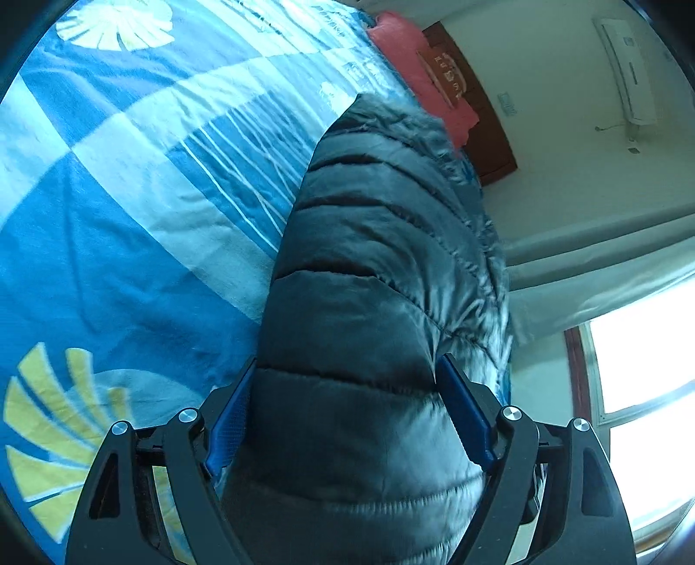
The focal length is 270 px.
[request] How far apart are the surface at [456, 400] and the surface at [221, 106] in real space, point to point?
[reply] 8.9 in
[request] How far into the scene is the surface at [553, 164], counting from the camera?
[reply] 49.9 in
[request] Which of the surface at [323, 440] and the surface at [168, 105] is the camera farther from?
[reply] the surface at [168, 105]
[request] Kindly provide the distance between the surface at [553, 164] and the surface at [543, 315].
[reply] 50.9 in
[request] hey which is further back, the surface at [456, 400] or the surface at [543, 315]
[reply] the surface at [543, 315]
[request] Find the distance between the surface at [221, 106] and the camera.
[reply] 5.6 in
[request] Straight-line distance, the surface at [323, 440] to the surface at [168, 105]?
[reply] 7.9 in
